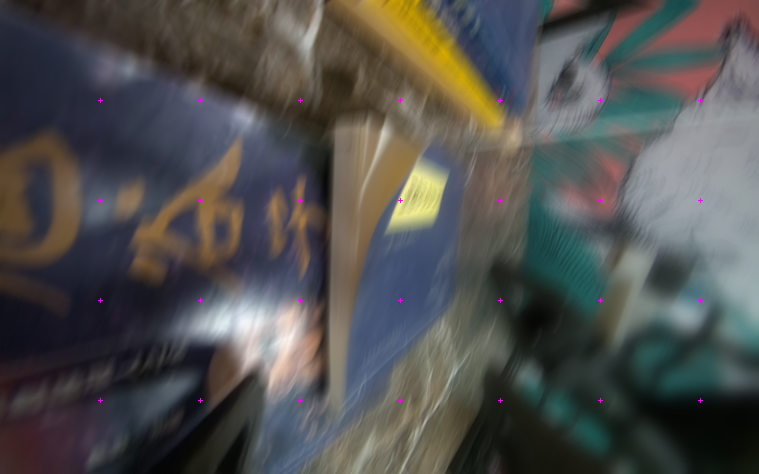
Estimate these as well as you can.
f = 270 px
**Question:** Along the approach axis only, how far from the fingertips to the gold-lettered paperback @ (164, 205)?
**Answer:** 0.8 centimeters

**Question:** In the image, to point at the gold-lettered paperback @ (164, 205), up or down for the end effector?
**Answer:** up

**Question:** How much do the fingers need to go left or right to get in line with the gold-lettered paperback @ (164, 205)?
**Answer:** 5.7 centimeters to the left

